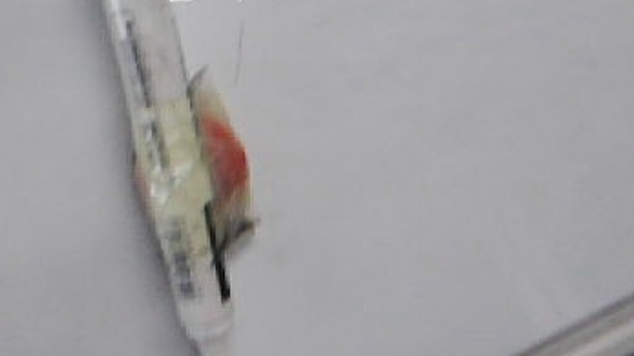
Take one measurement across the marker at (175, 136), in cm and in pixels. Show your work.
Real size: about 1.6 cm
Edges: (134, 146), (200, 131)
Size in the image = sqrt((200 - 134)^2 + (146 - 131)^2) = 68 px
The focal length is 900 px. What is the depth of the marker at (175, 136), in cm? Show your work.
Depth = focal length * real size / size in the image = 900 * 1.6 / 68 = 21.2 cm
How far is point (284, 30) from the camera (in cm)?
23.9
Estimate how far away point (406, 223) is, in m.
0.261
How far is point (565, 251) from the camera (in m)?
0.276
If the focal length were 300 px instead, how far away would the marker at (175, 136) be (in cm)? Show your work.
Depth = focal length * real size / size in the image = 300 * 1.6 / 68 = 7.1 cm
